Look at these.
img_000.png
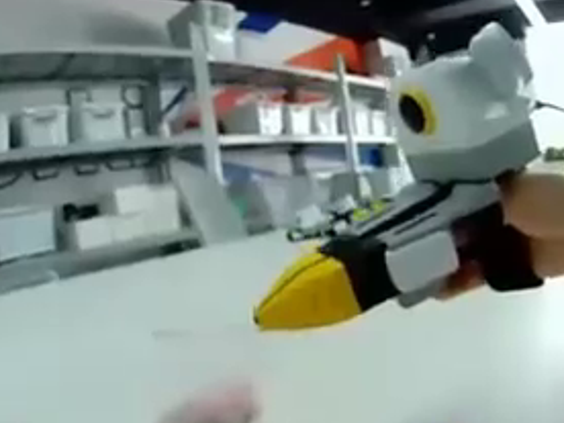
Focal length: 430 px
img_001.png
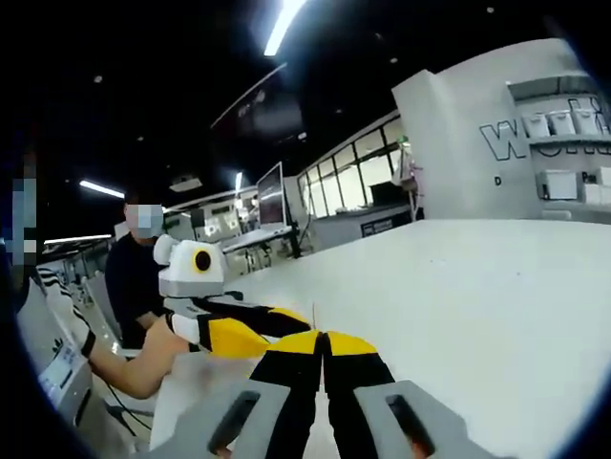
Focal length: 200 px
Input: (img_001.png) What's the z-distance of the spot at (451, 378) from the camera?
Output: 5.2 inches.
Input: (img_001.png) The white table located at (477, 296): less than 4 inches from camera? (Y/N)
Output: N.
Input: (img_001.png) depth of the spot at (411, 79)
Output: 84.6 inches.
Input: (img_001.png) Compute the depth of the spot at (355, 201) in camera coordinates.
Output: 201.1 inches.
